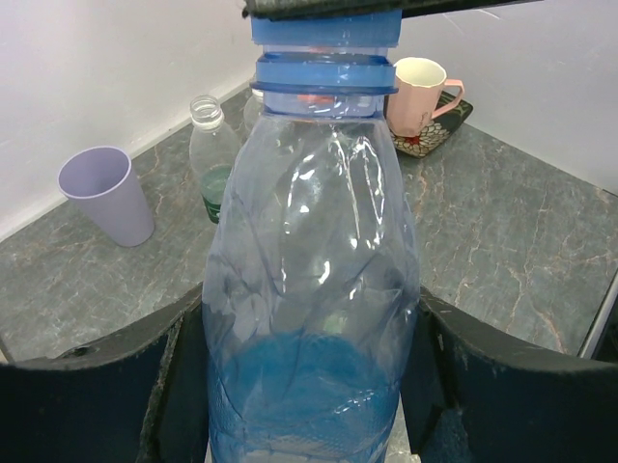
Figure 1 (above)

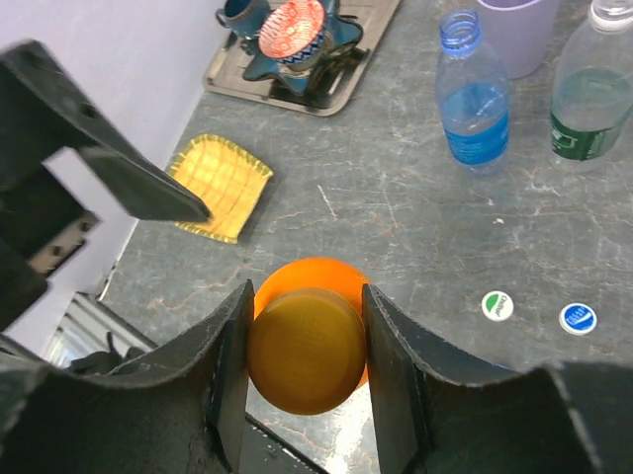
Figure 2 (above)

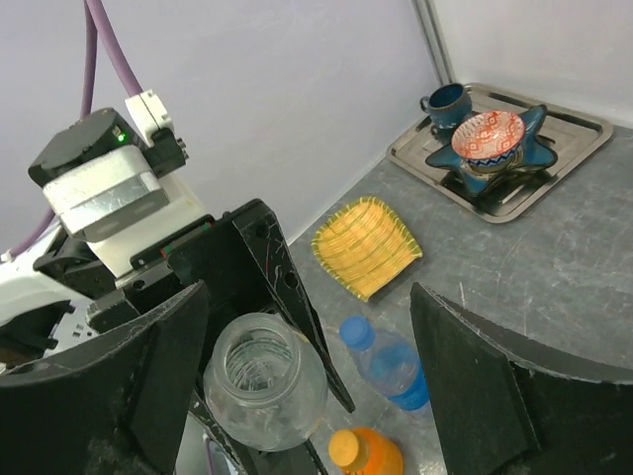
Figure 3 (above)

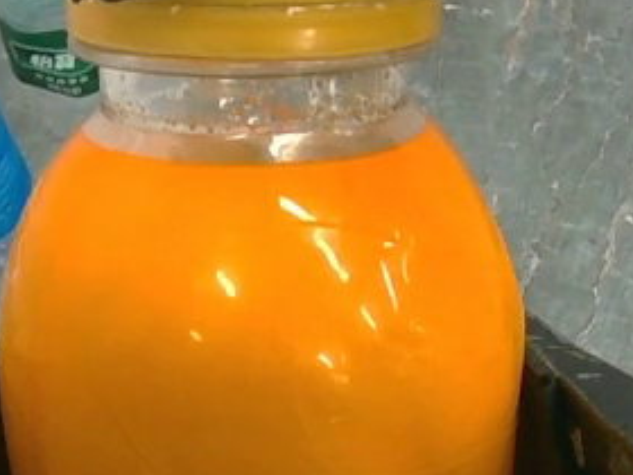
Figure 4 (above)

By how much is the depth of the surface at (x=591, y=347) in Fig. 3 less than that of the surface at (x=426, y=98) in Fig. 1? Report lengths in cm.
11.9 centimetres.
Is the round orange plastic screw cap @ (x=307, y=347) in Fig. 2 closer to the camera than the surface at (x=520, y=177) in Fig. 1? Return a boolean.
True
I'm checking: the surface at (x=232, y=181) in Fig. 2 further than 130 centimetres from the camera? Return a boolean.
False
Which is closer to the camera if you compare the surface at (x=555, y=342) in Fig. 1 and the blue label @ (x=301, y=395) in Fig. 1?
The blue label @ (x=301, y=395) in Fig. 1.
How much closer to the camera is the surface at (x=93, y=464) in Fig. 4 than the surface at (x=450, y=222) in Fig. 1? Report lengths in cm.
49.7 centimetres.
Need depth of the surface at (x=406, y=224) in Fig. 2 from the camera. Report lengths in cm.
50.0 centimetres.
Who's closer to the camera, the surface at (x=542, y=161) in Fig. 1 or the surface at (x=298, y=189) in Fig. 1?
The surface at (x=298, y=189) in Fig. 1.
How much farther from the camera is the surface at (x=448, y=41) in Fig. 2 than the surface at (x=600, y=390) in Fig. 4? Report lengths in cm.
21.2 centimetres.
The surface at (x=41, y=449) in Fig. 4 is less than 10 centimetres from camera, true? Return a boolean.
True
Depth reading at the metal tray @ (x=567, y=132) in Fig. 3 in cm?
66.2 centimetres.
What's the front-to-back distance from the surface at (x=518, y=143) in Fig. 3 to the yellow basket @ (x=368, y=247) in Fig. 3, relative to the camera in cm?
10.3 centimetres.
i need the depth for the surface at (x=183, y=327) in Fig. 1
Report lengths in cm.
9.0 centimetres.
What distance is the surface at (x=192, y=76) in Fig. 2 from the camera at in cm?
82.0 centimetres.
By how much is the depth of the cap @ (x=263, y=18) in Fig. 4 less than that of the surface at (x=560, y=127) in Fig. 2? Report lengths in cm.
27.6 centimetres.
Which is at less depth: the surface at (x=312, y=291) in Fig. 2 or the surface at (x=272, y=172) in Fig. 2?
The surface at (x=312, y=291) in Fig. 2.
